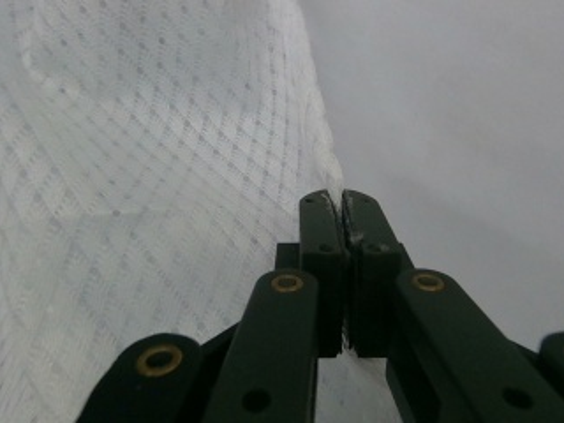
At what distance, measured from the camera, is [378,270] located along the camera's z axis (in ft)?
0.243

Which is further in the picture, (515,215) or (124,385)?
(515,215)

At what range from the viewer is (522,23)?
13.3 centimetres

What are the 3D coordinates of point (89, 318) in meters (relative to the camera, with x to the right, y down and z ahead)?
(-0.062, 0.034, 0.128)

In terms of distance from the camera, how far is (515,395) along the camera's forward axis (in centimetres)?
4.5

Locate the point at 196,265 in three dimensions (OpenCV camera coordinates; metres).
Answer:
(-0.029, 0.018, 0.134)

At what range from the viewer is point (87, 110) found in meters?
0.179

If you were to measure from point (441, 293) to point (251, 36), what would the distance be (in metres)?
0.132

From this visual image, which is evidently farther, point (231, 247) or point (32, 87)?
point (32, 87)

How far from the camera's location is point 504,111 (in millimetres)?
124

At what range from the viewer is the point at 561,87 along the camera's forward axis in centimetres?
12.2

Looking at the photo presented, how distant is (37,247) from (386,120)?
135mm

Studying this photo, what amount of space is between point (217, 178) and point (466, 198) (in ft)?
0.298

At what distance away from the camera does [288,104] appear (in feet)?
0.486

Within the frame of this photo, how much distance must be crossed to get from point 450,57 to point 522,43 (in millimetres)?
25

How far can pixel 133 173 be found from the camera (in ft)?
0.534
